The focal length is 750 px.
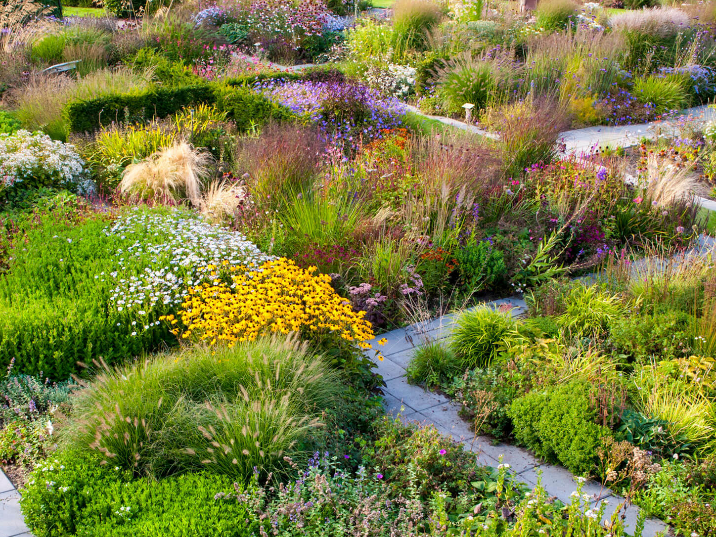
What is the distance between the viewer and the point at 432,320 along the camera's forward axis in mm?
5651

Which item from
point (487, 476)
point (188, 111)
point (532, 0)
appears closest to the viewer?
point (487, 476)

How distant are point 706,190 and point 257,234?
5.50 metres

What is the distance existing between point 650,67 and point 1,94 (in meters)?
9.99

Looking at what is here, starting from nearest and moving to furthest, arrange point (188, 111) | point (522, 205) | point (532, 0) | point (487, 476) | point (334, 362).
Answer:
1. point (487, 476)
2. point (334, 362)
3. point (522, 205)
4. point (188, 111)
5. point (532, 0)

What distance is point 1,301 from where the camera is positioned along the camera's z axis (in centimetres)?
503

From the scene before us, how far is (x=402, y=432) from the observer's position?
406cm

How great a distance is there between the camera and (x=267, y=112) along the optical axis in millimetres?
8994

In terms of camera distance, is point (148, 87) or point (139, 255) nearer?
point (139, 255)

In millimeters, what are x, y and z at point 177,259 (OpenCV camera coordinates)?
(-1251, -62, 5198)

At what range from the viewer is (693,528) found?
3506 millimetres

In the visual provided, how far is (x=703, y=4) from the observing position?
15854 millimetres

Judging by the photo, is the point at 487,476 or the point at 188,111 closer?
the point at 487,476

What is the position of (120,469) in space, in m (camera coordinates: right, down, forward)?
(-1.18, 0.99, 3.70)

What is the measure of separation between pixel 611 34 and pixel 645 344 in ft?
29.0

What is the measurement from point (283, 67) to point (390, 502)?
10570 millimetres

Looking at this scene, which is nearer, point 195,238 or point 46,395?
point 46,395

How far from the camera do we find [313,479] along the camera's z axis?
3595 mm

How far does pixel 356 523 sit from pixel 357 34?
36.5 feet

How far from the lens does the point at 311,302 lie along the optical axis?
4.72 m

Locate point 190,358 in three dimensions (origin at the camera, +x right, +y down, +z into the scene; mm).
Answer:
(-968, 518, 4317)

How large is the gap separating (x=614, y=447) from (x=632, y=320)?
134cm

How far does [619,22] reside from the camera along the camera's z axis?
13.0m
